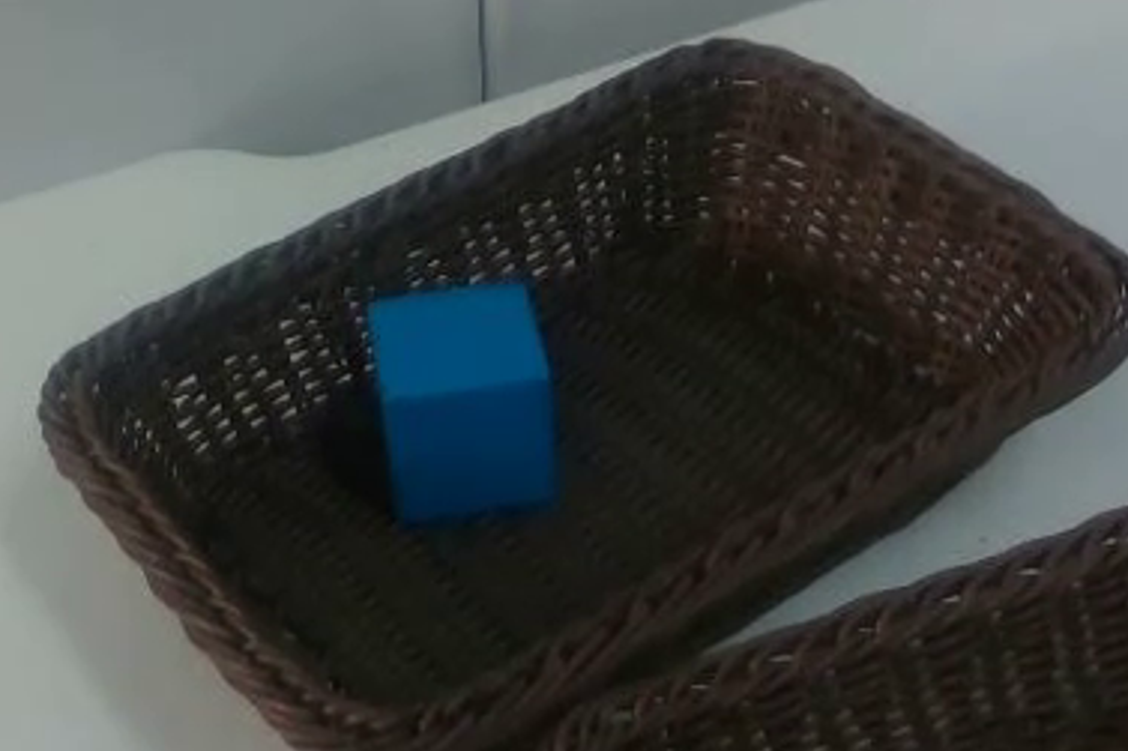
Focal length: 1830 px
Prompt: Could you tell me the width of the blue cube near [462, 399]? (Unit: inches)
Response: Around 1.9 in.

